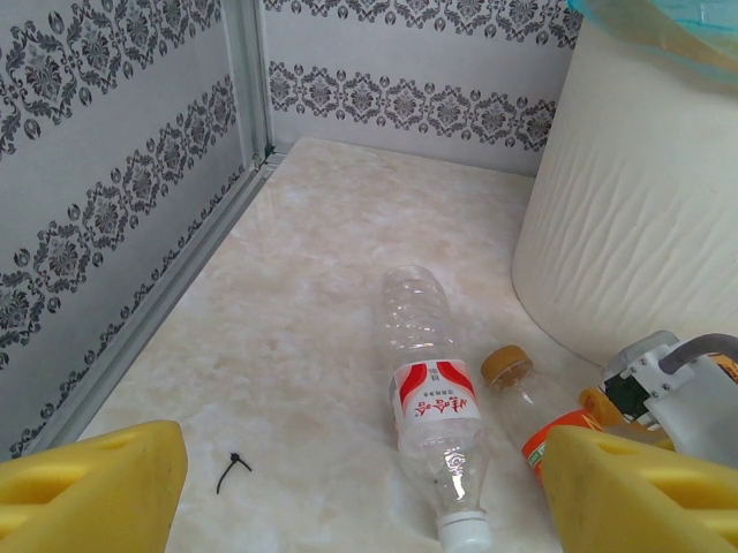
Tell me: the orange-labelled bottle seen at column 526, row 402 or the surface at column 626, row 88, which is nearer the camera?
surface at column 626, row 88
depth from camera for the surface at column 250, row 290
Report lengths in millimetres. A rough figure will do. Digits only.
464
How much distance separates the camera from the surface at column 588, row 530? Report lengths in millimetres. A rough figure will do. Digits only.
77
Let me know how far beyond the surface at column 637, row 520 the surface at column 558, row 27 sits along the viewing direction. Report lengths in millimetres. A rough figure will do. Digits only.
447
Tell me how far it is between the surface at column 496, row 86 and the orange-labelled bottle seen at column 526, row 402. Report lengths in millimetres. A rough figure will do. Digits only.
408
